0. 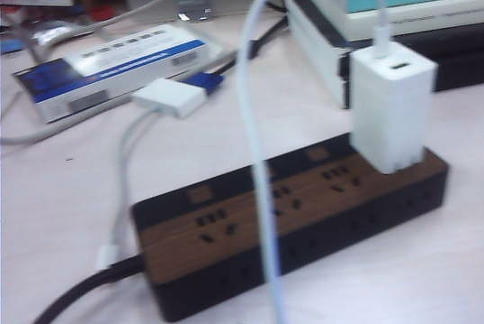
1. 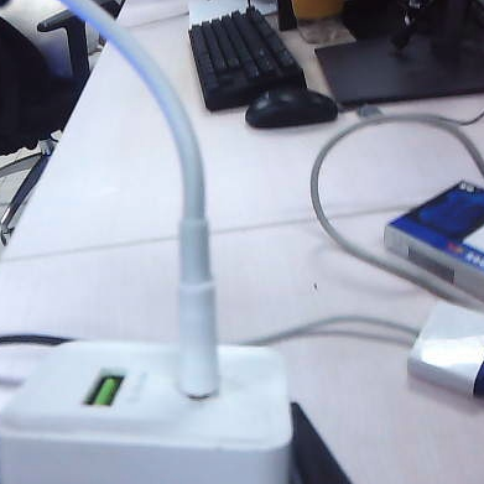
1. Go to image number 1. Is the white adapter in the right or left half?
Left
